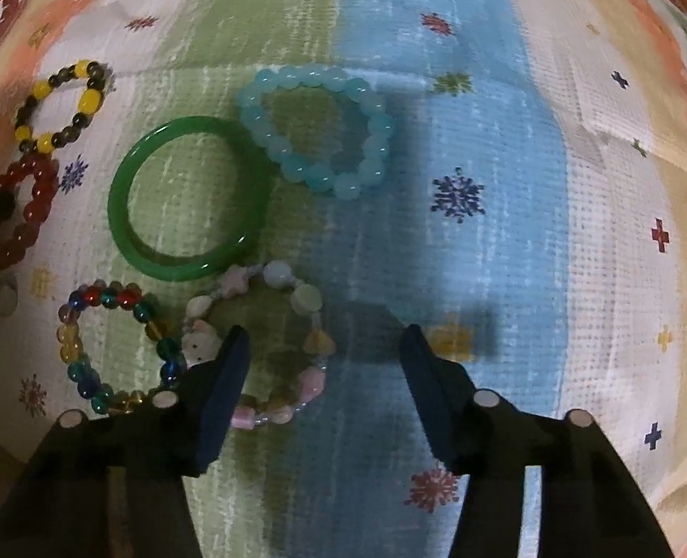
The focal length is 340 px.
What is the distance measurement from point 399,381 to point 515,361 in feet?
0.163

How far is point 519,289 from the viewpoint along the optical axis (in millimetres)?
128

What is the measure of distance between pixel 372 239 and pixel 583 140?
0.136 metres

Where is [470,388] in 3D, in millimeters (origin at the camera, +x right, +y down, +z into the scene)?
(35, 30, 85)

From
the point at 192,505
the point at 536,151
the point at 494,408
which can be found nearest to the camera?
the point at 494,408

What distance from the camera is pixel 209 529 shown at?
110 mm

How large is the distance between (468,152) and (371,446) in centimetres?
12.9

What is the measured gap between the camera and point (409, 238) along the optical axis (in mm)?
130

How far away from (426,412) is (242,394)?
6.9 cm

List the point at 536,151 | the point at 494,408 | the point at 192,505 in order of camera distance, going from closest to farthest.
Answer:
the point at 494,408 < the point at 192,505 < the point at 536,151

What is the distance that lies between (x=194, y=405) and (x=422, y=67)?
0.173 m

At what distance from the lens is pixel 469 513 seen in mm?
48

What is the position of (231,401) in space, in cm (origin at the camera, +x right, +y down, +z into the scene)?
(-3.3, 3.7, 9.2)

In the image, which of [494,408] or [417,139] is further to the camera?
[417,139]

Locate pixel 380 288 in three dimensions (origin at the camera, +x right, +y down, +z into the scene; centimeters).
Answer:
(1.4, 0.4, 12.7)

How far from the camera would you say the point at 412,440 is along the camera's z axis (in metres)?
0.118

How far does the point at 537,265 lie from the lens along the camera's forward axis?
0.130 metres

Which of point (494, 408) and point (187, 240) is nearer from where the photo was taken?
point (494, 408)

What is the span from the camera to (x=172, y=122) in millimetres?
134

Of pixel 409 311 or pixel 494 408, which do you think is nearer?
pixel 494 408

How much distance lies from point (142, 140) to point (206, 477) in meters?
0.155

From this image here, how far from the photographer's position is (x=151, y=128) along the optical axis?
0.135 m

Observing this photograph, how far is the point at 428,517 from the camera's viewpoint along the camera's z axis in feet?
0.364
